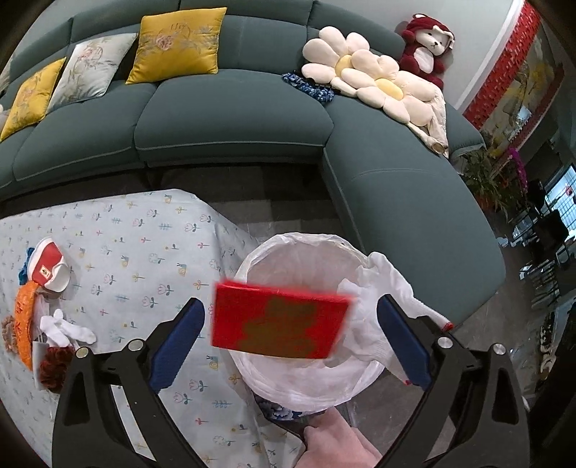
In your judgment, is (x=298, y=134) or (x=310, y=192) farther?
(x=310, y=192)

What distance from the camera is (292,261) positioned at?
38.1 cm

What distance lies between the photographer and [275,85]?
0.76 meters

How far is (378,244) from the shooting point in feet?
1.78

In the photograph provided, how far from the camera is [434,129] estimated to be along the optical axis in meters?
0.86

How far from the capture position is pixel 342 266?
1.251 ft

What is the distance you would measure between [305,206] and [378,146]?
44.4 cm

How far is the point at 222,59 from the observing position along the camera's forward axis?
78.8 cm

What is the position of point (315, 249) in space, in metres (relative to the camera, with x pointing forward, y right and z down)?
(0.357, 0.042, 0.026)

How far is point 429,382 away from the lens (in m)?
0.05

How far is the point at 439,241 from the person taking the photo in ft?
1.77

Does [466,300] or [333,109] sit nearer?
[466,300]

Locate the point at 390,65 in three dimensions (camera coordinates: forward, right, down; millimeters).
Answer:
(893, 577, -961)

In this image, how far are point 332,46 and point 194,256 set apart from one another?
1214mm

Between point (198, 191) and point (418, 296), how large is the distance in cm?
91.6

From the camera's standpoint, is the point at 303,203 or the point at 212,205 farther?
the point at 303,203

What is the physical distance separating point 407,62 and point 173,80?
1.41m

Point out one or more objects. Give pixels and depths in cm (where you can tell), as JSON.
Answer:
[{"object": "red-and-white carton", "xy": [49, 268]}, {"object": "table", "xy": [144, 259], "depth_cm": 28.1}, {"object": "orange bag", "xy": [23, 320]}, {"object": "red box", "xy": [279, 319]}, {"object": "red plush bear", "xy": [427, 47]}, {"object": "crumpled white tissue", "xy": [67, 329]}]
